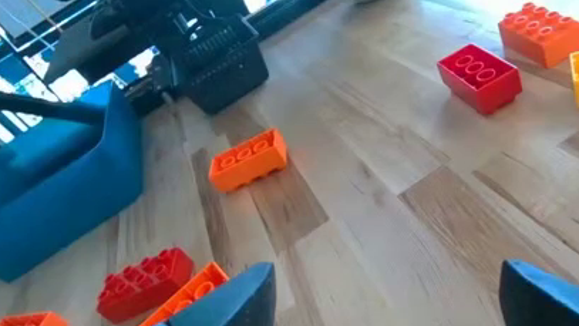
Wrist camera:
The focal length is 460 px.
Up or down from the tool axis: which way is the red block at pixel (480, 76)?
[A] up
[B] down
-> [A]
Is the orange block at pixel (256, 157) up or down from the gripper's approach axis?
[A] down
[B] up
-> [A]
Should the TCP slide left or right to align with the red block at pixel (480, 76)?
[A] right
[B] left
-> [A]
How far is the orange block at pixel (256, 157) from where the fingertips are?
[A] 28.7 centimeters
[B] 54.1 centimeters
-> [A]
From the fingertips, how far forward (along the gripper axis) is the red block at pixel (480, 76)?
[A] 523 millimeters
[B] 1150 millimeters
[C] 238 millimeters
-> [C]
